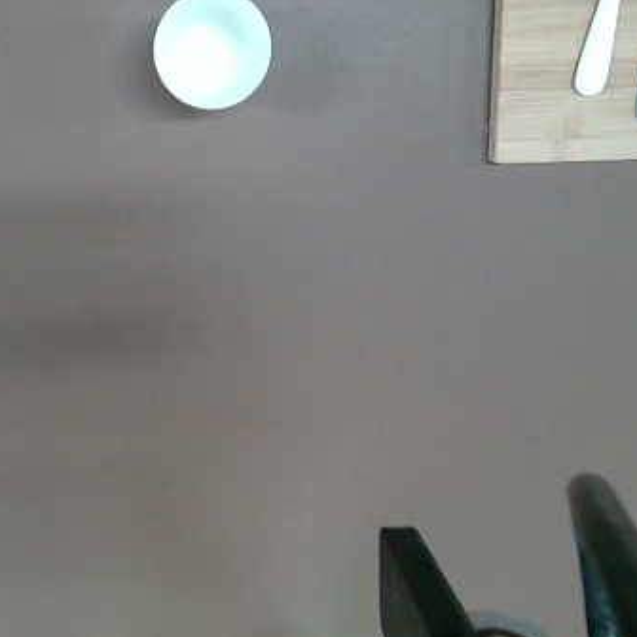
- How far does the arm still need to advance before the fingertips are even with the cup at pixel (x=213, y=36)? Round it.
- roughly 0.37m
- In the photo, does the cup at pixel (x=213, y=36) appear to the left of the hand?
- nope
